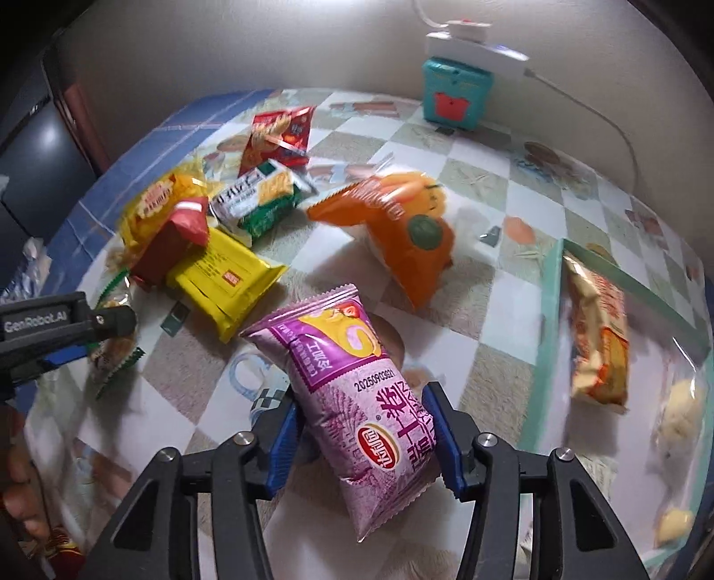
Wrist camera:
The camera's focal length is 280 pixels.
<question>So how far away from us is the purple packet at x=357, y=393 in this picture? Roughly is fine. Reply in plain English.</question>
<answer>Measured from the camera, the purple packet at x=357, y=393 is 0.09 metres away.</answer>
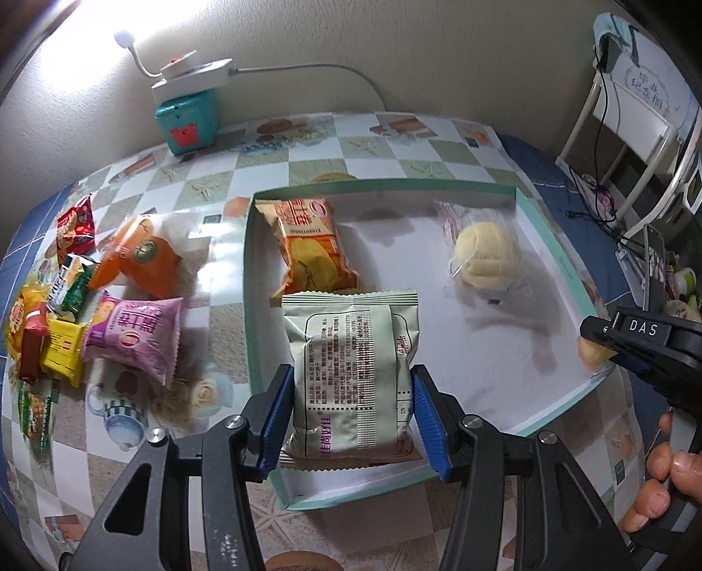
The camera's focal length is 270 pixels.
<question>So how far away from us is the bun at x=485, y=255 in this picture? Roughly is fine. Reply in plain English.</question>
<answer>Measured from the camera, the bun at x=485, y=255 is 0.19 metres away.</answer>
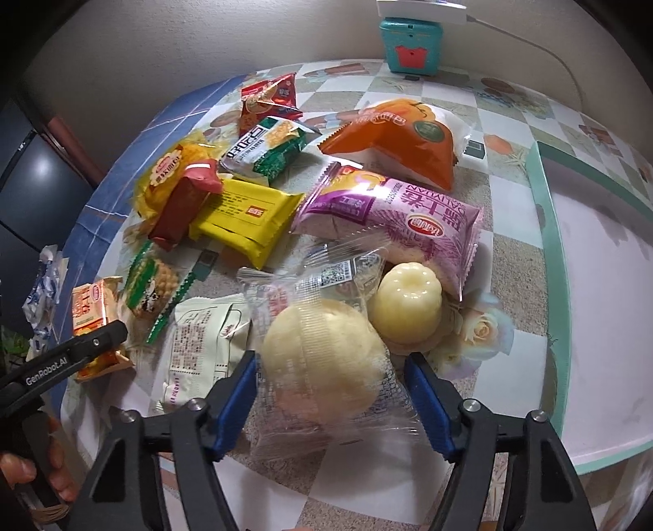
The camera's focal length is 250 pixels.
<question>So how far away from us is the spot at x=289, y=129 in this picture? Roughly is fine. Reply in plain English.</question>
<answer>Measured from the camera, the spot at x=289, y=129 is 0.18 metres away.</answer>
